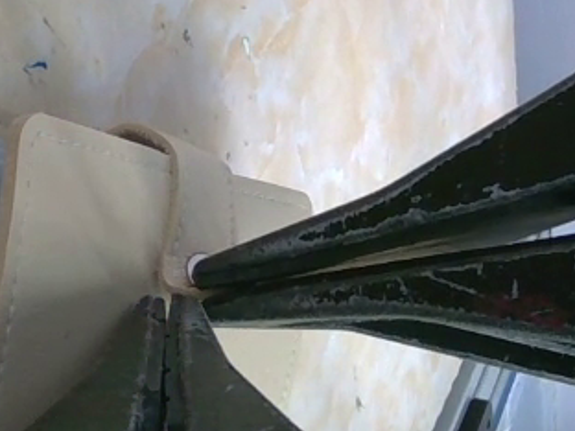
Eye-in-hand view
Input: Which is further off, point (104, 389) or point (142, 273)?
Output: point (142, 273)
Input: between point (537, 65) and point (489, 271) which is further from camera
Output: point (537, 65)
Input: Distance from camera: which is greater, point (537, 67) or point (94, 347)?
Output: point (537, 67)
Input: need distance point (537, 67) to point (481, 80)
Round it.
Output: ~6 in
Input: Is point (481, 80) in excess of 10 in from the lens?
Output: yes
Input: Measure the straight-line distance from point (94, 347) to point (537, 65). Round it.
Output: ~20 in
